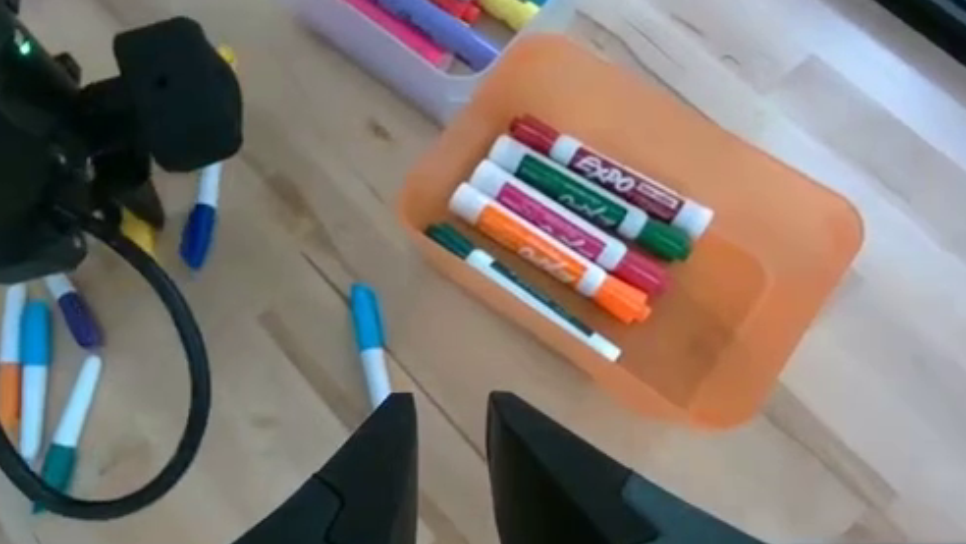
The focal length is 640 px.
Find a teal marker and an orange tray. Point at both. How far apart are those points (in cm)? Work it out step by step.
Teal marker: pixel (591, 338), depth ~ 32.9 cm
Orange tray: pixel (692, 378), depth ~ 33.6 cm
Offset across the image ~ 5.9 cm
Depth offset = 33.6 - 32.9 = 0.7 cm
Straight-line distance = sqrt(offset across the image**2 + depth offset**2) = sqrt(5.9**2 + 0.7**2) = 5.9 cm
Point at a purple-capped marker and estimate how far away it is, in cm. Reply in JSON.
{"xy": [77, 313], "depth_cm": 36.3}
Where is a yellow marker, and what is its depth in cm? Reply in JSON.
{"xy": [499, 0], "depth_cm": 38.3}
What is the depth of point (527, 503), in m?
0.09
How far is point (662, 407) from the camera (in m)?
0.29
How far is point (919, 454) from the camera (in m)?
0.32
